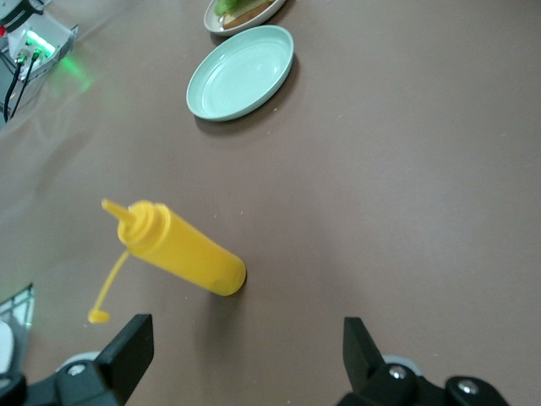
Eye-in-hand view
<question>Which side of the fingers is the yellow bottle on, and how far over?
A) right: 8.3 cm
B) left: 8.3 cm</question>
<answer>B)</answer>
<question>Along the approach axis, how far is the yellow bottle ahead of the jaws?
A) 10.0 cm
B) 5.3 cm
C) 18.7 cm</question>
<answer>A)</answer>
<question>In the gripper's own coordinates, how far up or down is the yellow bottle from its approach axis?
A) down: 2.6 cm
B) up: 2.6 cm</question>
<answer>B)</answer>
